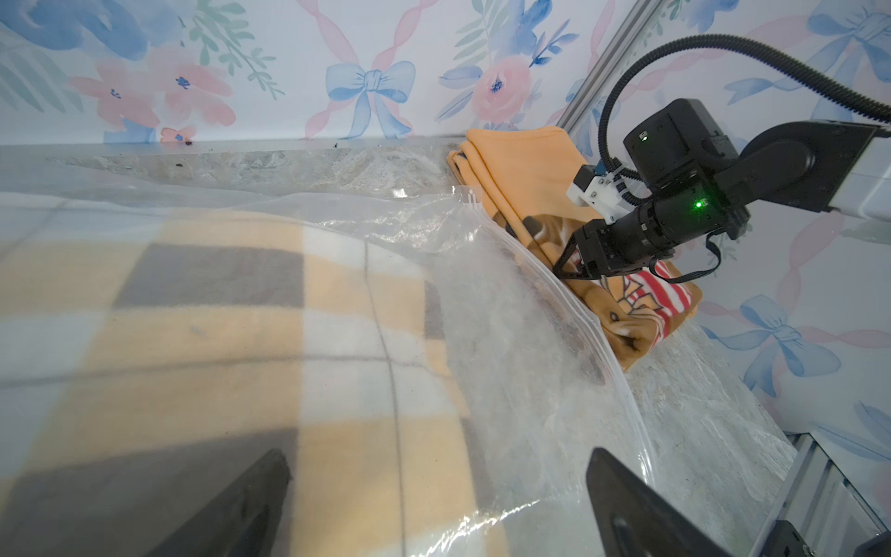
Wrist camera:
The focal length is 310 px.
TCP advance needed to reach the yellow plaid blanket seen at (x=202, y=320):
3.4 in.
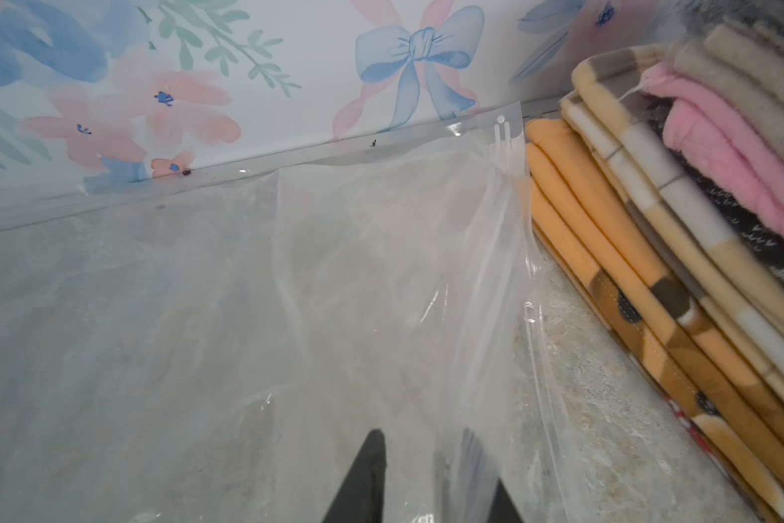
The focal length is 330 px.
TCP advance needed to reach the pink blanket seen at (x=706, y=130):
7.3 in.
